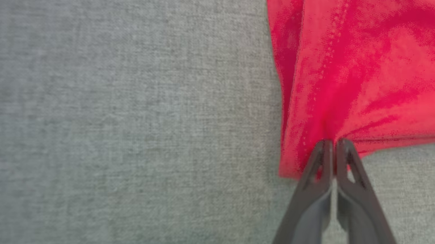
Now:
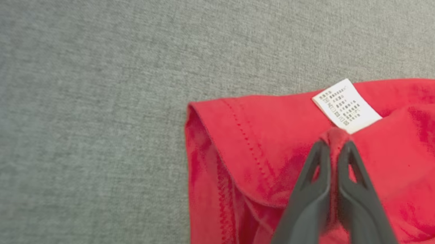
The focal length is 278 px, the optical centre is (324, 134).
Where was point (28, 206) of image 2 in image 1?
[134, 151]
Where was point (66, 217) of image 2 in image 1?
[169, 158]
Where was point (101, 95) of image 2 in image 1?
[173, 45]
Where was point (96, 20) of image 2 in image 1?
out of view
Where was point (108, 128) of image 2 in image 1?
[187, 74]
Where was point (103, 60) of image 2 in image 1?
[167, 10]
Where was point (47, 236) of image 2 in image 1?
[156, 176]
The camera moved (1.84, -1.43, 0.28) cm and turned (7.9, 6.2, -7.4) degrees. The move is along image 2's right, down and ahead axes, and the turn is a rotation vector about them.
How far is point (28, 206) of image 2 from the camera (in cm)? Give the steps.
Same point in image 1: (134, 151)
Lens distortion: too large to triangulate
Estimated depth ≈ 8.7 cm
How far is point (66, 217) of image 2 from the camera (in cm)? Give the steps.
Same point in image 1: (169, 158)
Lens distortion: too large to triangulate
Estimated depth ≈ 9.1 cm
